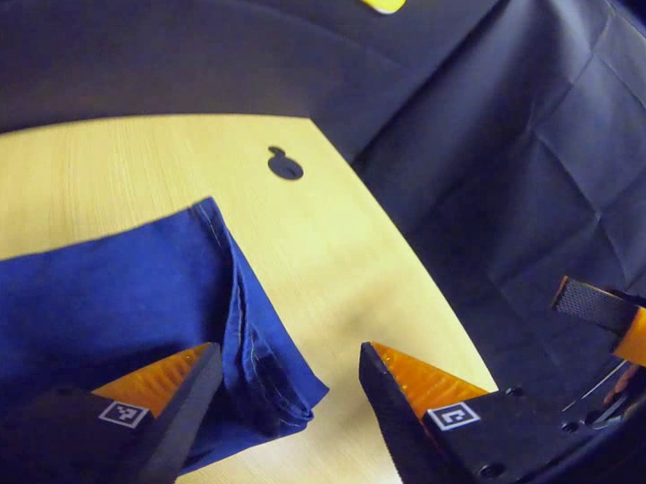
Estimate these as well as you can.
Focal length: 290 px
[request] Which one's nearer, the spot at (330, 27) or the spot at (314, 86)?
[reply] The spot at (330, 27)
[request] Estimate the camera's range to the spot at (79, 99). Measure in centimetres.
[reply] Roughly 20.1 centimeters
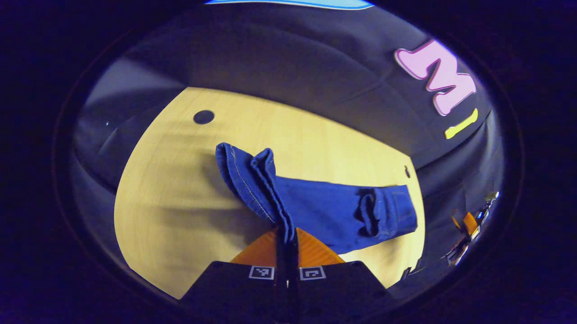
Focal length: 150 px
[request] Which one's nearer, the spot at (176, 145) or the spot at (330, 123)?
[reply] The spot at (176, 145)
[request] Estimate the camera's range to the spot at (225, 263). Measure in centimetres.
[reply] Roughly 6.2 centimeters
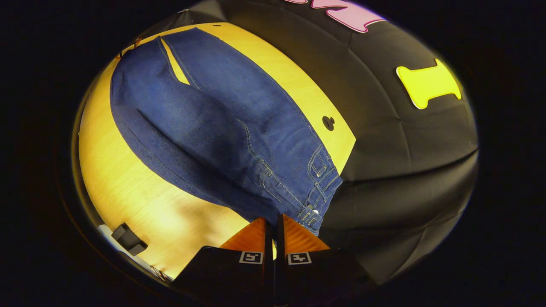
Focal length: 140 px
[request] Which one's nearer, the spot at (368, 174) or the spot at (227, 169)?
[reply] The spot at (227, 169)
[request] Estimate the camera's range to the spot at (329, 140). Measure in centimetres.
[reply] Roughly 37.5 centimeters
